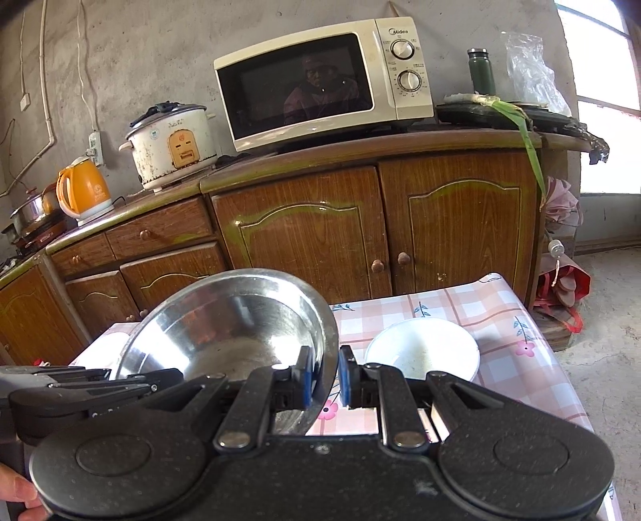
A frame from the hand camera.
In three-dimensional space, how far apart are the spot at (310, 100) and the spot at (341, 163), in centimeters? Estimated: 17.4 centimeters.
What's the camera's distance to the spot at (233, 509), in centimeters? It's roughly 3.8 centimeters from the lens.
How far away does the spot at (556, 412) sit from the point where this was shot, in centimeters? 23.8 centimeters.
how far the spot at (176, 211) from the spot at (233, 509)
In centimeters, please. About 74.1 centimeters apart.
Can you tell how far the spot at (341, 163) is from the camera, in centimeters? 56.9 centimeters or so.
